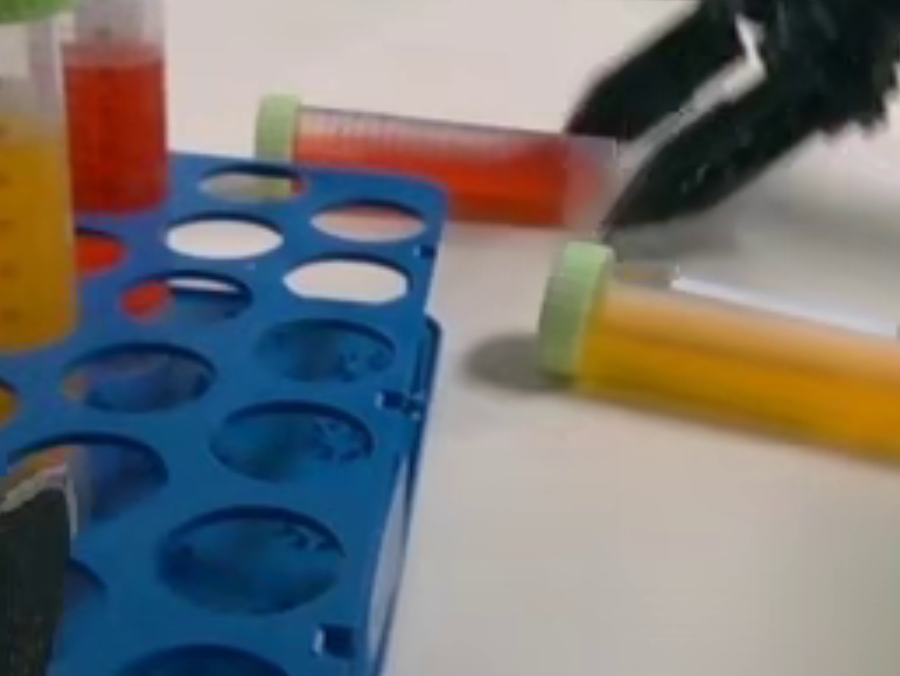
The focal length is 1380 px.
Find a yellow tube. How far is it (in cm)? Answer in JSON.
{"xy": [691, 355], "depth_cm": 35.2}
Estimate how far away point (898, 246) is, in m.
0.459
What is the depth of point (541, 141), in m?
0.455
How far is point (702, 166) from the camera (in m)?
0.429
